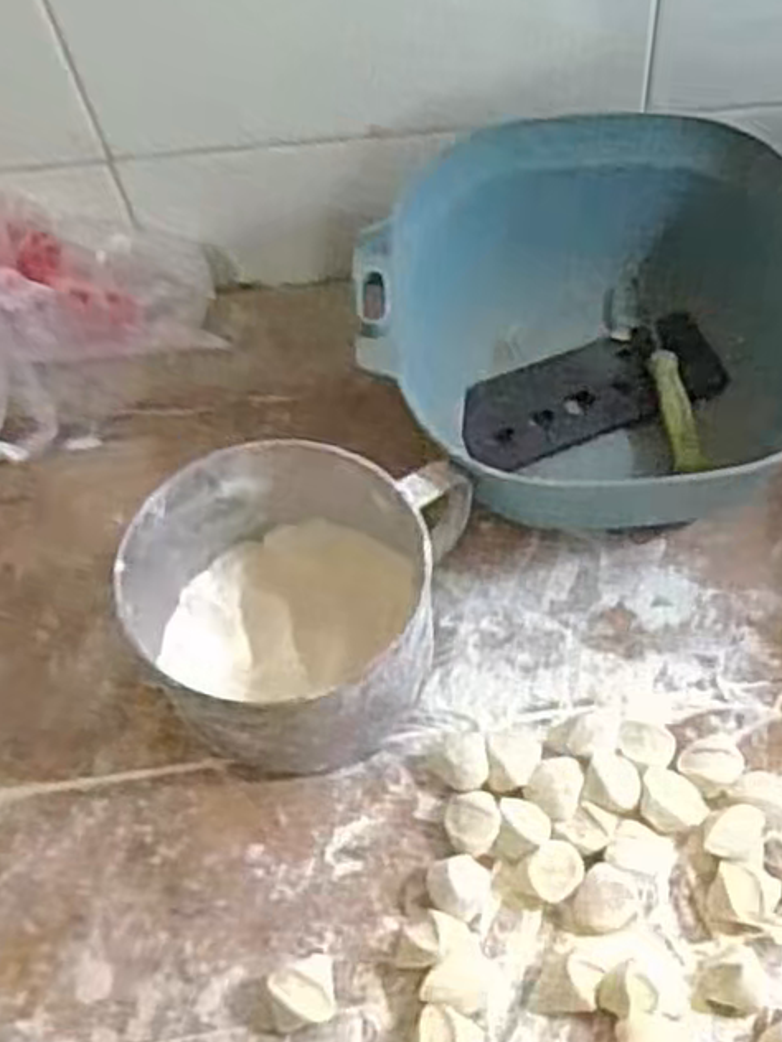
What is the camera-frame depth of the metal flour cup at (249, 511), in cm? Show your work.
Opposite edges: (122, 535), (464, 532)
Real size across the line of sight: about 17.3 cm
Size in pixels = sqrt((464 - 122)^2 + (535 - 532)^2) = 342 px
Focal length: about 1120 px
Distance = focal length * real size / size in pixels = 1120 * 17.3 / 342 = 56.7 cm
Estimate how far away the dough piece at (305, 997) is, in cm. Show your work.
Opposite edges: (301, 957), (301, 1030)
Real size across the line of sight: about 3.4 cm
Size in pixels = 1030 - 957 = 73 px
Distance = focal length * real size / size in pixels = 1120 * 3.4 / 73 = 52.2 cm
